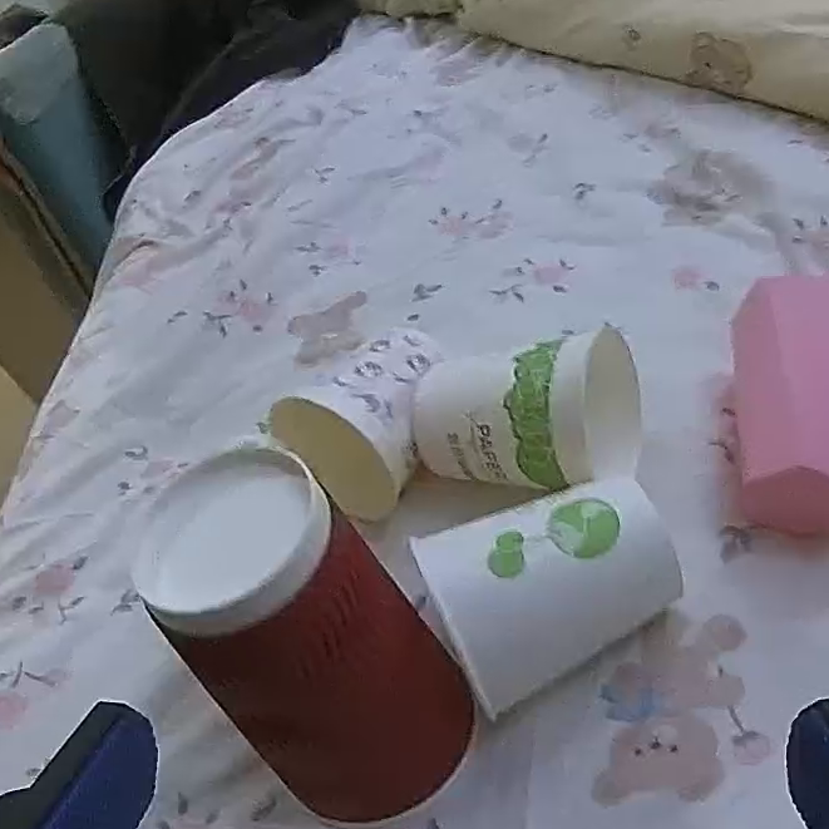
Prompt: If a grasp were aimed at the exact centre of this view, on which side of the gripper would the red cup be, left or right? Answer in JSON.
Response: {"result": "left"}

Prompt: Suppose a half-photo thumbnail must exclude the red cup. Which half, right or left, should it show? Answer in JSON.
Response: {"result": "right"}

